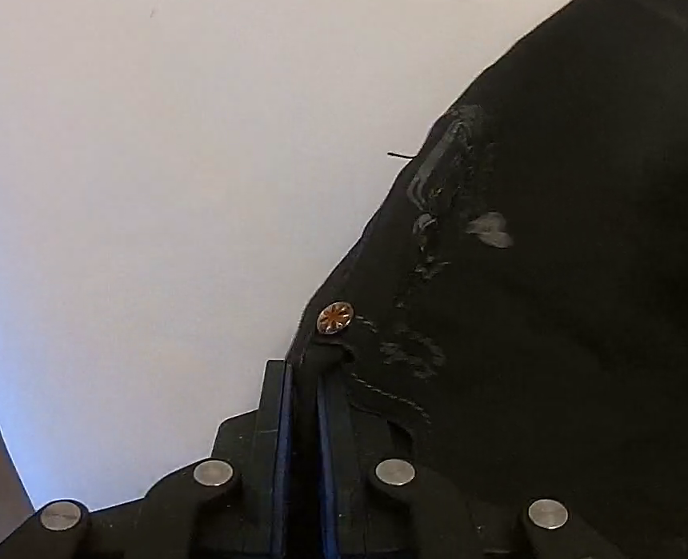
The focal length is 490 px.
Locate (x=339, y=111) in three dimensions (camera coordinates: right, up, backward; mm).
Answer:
(-1, 80, -229)

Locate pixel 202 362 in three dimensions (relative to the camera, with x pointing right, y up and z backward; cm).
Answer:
(-5.1, -3.1, -17.4)

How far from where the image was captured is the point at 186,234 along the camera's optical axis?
19.4cm

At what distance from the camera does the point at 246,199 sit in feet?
0.667

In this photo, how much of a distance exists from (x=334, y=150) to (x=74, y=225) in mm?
120

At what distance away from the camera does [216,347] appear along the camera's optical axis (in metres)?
0.177

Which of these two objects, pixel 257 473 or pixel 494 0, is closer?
pixel 257 473

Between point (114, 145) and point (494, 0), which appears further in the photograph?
point (494, 0)

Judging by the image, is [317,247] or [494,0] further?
[494,0]

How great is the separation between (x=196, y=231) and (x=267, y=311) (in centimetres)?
4.6

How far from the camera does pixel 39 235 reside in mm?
189

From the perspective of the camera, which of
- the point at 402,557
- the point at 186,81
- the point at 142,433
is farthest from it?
the point at 186,81

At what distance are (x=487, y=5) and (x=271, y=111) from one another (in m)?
0.177

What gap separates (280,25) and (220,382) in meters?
0.199

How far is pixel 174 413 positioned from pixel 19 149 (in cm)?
15.9

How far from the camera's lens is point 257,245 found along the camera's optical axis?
0.195 m

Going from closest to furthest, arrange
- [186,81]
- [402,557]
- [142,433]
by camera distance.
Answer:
[402,557]
[142,433]
[186,81]

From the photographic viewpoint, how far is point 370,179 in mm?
214

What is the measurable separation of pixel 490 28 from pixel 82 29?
253 mm

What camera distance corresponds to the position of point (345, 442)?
8.7 cm

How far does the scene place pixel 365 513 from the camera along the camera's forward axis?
7.1cm

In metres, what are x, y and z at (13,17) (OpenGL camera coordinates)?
(-0.226, 0.181, -0.250)

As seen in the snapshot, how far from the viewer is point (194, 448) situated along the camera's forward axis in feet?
0.530
